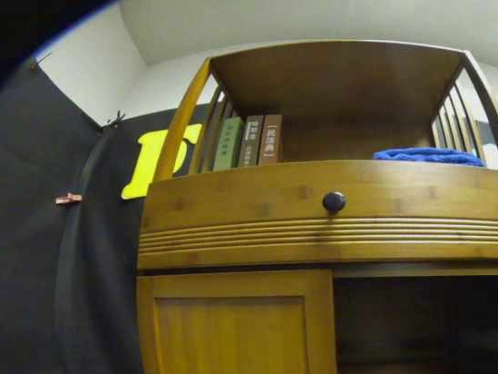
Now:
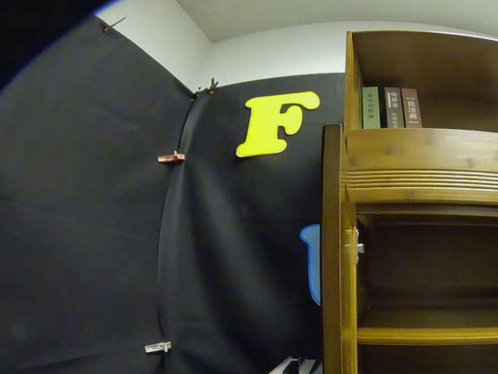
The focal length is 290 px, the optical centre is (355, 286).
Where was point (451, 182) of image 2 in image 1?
[240, 239]
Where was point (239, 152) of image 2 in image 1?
[123, 193]
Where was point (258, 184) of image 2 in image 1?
[137, 227]
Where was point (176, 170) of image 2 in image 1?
[73, 211]
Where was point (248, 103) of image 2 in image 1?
[141, 138]
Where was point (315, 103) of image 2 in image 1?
[201, 135]
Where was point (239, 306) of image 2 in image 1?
[124, 351]
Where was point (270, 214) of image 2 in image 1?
hidden
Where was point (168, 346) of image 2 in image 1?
out of view
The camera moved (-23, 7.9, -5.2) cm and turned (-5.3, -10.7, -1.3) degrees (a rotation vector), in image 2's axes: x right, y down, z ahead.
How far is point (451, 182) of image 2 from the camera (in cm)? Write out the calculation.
Same point in image 1: (240, 239)
Lens distortion: too large to triangulate
Depth by eye ≈ 40.5 cm
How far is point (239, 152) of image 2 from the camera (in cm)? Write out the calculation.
Same point in image 1: (123, 193)
Lens distortion: too large to triangulate
Depth by eye ≈ 86.2 cm
